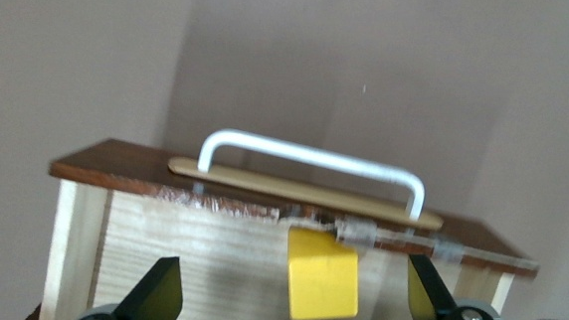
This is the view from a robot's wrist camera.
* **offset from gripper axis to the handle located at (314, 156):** right: 0.3 inches / up: 0.9 inches
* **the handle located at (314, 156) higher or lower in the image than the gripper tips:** higher
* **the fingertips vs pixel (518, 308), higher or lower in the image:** higher
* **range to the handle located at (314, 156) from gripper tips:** 4.5 inches
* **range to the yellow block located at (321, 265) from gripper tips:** 4.0 inches
